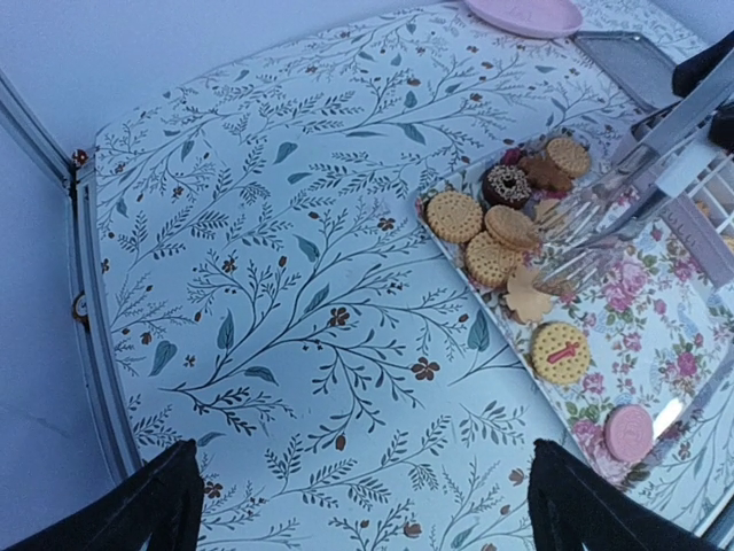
Give me the side offset to the floral tray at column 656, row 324, measured from the fingertips. Tell me briefly.
Answer: My estimate is 251 mm to the right.
How much more forward travel do the fingers need to be level with the floral tray? Tell me briefly.
Answer: It's 162 mm.
